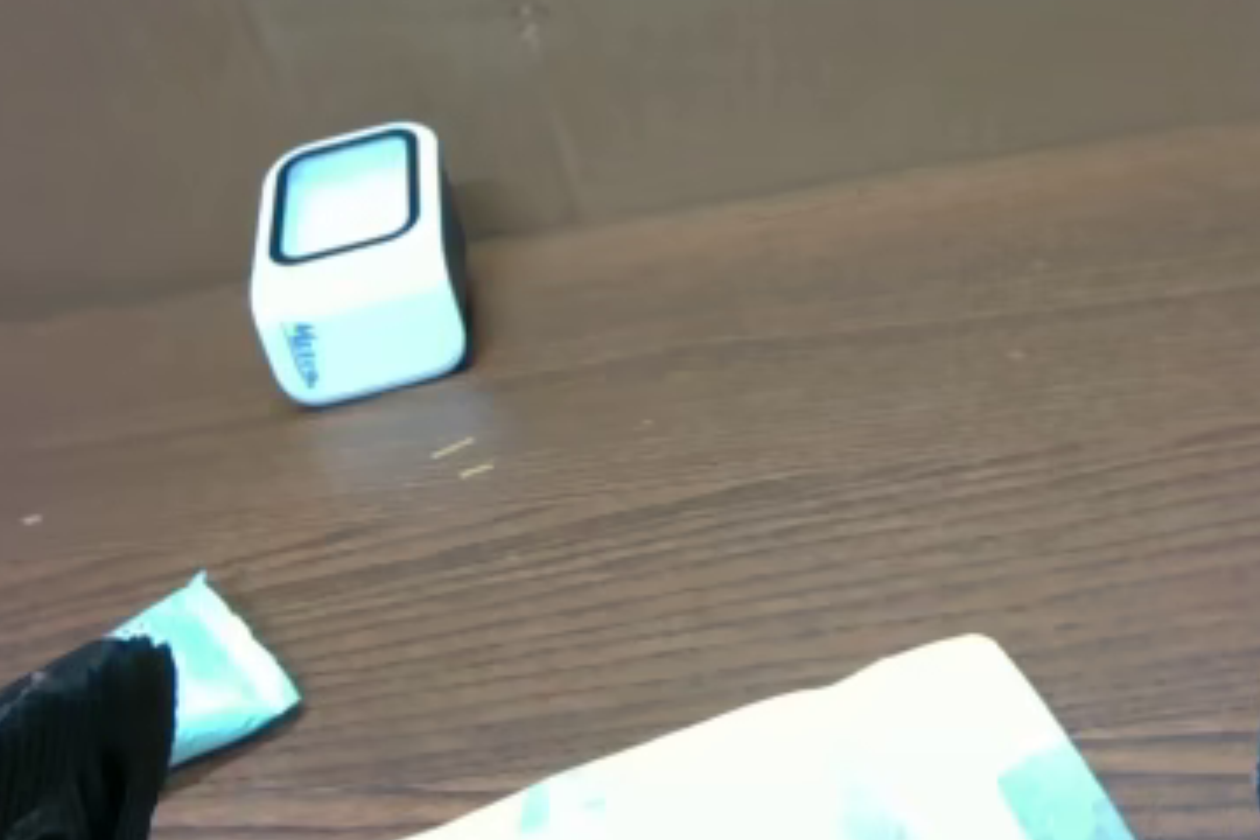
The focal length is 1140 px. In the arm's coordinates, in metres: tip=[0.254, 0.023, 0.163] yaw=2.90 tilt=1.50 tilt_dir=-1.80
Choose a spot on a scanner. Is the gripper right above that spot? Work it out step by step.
Scanner: at (355, 267)
Where the gripper would land: below the picture
Error right in the picture ≈ -0.191 m
Error up in the picture ≈ 0.385 m
Picture right, in the arm's axes = (cos(yaw), sin(yaw)) = (cos(2.90), sin(2.90)) = (-0.971, 0.239)
Picture up, in the arm's axes = (-sin(yaw), cos(yaw)) = (-0.239, -0.971)
Move = error right * picture right + error up * picture up = -0.191 * (-0.971, 0.239) + 0.385 * (-0.239, -0.971) = (0.093, -0.419) m
Goal = tip + move = (0.254, 0.023) + (0.093, -0.419) = (0.347, -0.396) m
Length of the move = sqrt(0.093^2 + (-0.419)^2) = 0.429 m
Lined up (within 0.02 m)? 0.429 >= 0.02, so no
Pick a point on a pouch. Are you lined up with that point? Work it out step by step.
Pouch: at (789, 803)
Where the gripper would land: below the picture
Error right in the picture ≈ -0.015 m
Error up in the picture ≈ 0.111 m
Picture right, in the arm's axes = (cos(yaw), sin(yaw)) = (cos(2.90), sin(2.90)) = (-0.971, 0.239)
Picture up, in the arm's axes = (-sin(yaw), cos(yaw)) = (-0.239, -0.971)
Move = error right * picture right + error up * picture up = -0.015 * (-0.971, 0.239) + 0.111 * (-0.239, -0.971) = (-0.012, -0.111) m
Goal = tip + move = (0.254, 0.023) + (-0.012, -0.111) = (0.242, -0.088) m
Length of the move = sqrt((-0.012)^2 + (-0.111)^2) = 0.112 m
Lined up (within 0.02 m)? 0.112 >= 0.02, so no
